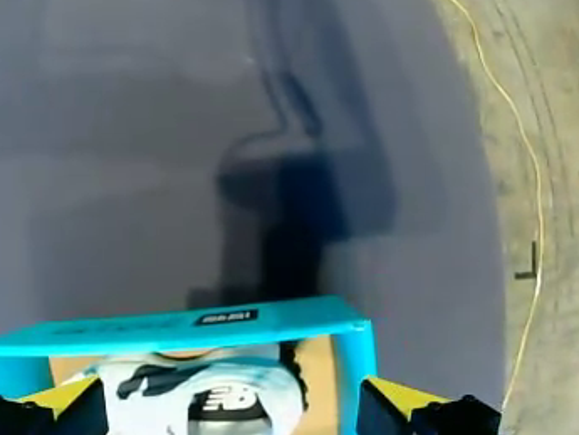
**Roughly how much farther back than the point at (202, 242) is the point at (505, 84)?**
89.3 centimetres

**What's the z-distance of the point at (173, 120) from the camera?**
39.2 centimetres

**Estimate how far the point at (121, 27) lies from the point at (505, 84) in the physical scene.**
150.4 centimetres

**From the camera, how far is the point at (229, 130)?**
39.4 centimetres

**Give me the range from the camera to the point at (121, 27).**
40.2 centimetres

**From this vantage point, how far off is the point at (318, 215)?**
38.9 centimetres

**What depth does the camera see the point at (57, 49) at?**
39.4 centimetres

